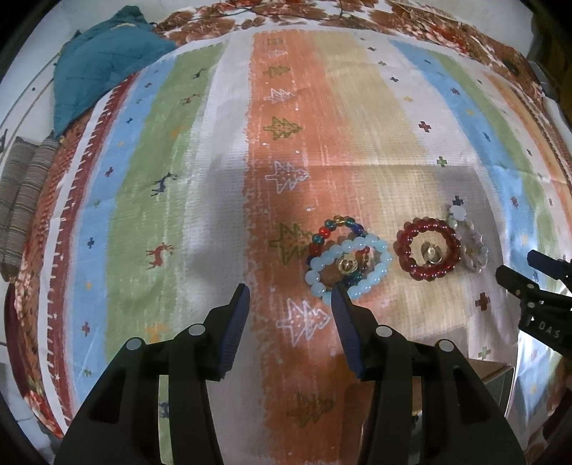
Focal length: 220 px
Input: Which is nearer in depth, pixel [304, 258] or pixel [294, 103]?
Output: pixel [304, 258]
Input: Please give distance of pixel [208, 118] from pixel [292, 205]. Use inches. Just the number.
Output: 6.8
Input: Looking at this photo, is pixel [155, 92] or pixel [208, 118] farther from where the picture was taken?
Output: pixel [155, 92]
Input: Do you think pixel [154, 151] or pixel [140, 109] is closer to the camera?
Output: pixel [154, 151]
